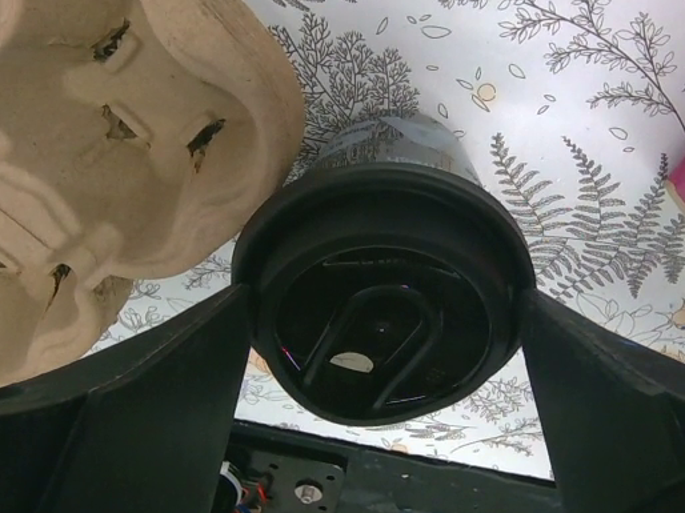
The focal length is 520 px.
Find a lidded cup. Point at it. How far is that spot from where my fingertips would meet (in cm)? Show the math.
Where the fingertips would meet: at (384, 300), depth ≈ 14.9 cm
Lidded cup: at (373, 247), depth ≈ 13.0 cm
Ahead = object depth - fingertip depth = 13.0 - 14.9 = -1.9 cm
Right of the fingertips ≈ -0.2 cm
Down from the fingertips ≈ -1.5 cm
Straight-line distance = sqrt(ahead^2 + right^2 + down^2) = sqrt((-1.9)^2 + (-0.2)^2 + (-1.5)^2) = 2.4 cm
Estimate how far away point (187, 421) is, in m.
0.103
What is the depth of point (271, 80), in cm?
15.6
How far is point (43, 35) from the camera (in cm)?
15.9
